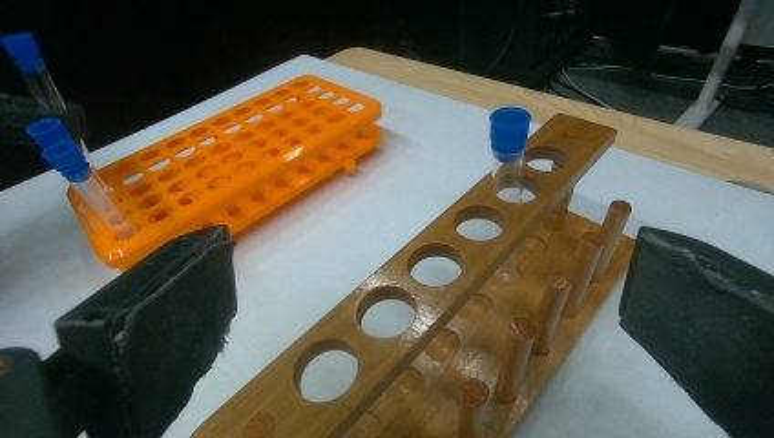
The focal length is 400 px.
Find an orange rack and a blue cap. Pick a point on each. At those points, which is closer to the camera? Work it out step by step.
Orange rack: pixel (232, 168), depth ≈ 30.4 cm
Blue cap: pixel (508, 119), depth ≈ 16.3 cm
Comparison: 16.3 < 30.4
Answer: blue cap
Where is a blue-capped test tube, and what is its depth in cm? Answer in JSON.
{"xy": [62, 154], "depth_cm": 21.1}
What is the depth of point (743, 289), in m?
0.061
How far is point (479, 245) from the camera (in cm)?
16.8
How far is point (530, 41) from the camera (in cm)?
145.6
